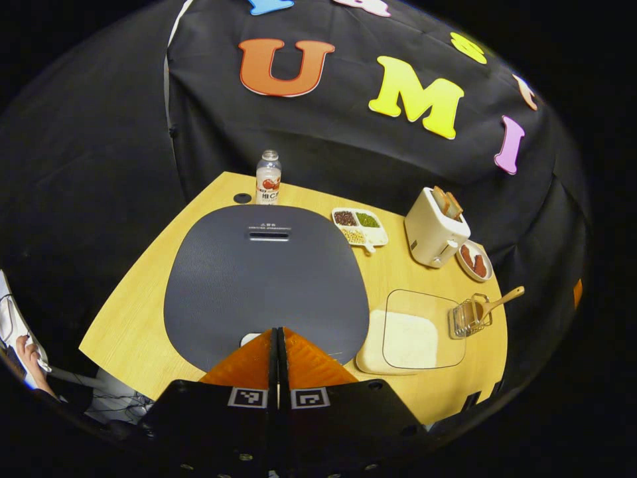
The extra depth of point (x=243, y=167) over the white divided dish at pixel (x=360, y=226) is 130mm.
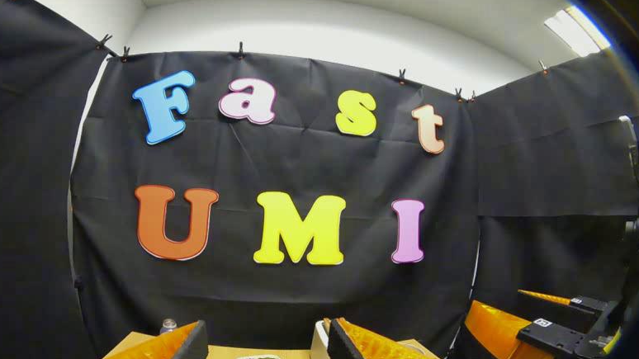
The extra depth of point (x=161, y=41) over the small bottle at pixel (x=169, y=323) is 470mm.
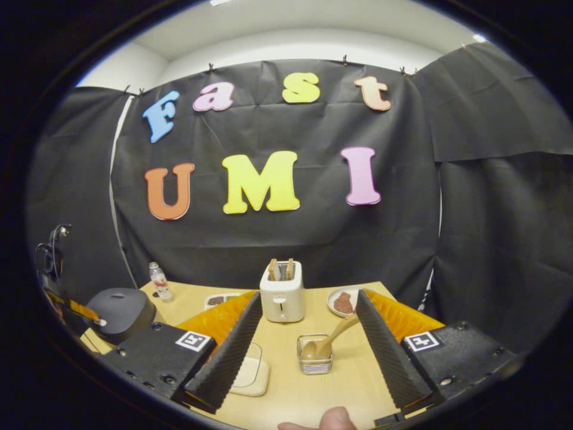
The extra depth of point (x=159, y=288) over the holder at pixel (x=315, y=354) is 274mm.
